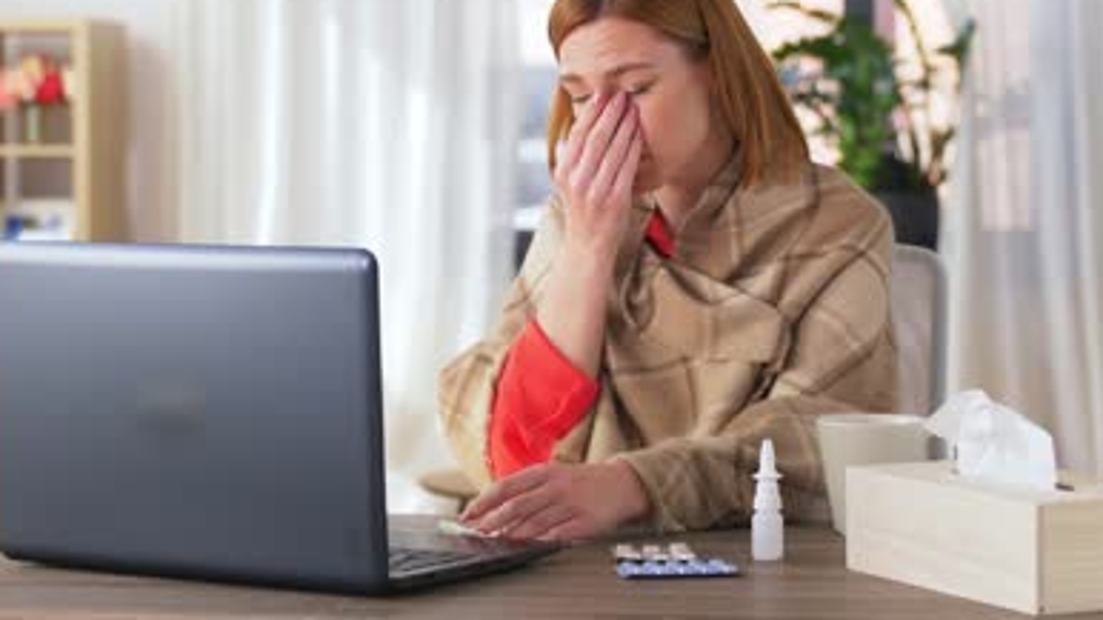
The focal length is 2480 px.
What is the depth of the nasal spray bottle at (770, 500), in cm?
208.2
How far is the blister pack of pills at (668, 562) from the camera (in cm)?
201.4
